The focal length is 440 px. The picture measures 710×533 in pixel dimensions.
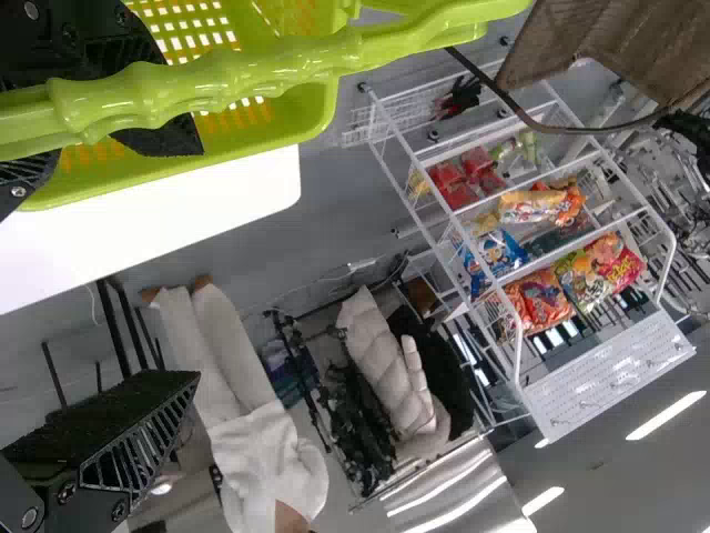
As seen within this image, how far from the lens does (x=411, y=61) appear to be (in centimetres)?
172.2

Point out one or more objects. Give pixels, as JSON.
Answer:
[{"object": "white wire rack", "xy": [610, 372]}]

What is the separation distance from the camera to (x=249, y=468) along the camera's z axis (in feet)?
6.818

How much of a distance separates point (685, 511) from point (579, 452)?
8.108 feet

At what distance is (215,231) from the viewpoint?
0.838 meters

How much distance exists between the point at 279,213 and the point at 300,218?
15.8cm

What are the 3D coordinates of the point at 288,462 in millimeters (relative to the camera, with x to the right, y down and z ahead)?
(-321, 986, 2137)

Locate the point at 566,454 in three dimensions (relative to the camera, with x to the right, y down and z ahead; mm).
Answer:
(2956, 2681, 6017)

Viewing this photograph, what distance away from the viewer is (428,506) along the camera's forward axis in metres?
3.380

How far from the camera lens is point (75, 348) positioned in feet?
7.948

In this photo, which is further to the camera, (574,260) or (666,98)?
(574,260)

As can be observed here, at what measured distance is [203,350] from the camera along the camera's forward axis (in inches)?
88.98

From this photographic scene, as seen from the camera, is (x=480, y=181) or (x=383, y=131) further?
(x=383, y=131)

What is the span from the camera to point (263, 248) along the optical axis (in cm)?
250.7

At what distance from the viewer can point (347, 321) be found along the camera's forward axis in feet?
10.877

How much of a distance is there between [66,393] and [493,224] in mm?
2886

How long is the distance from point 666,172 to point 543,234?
2662 millimetres

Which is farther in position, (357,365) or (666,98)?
(357,365)
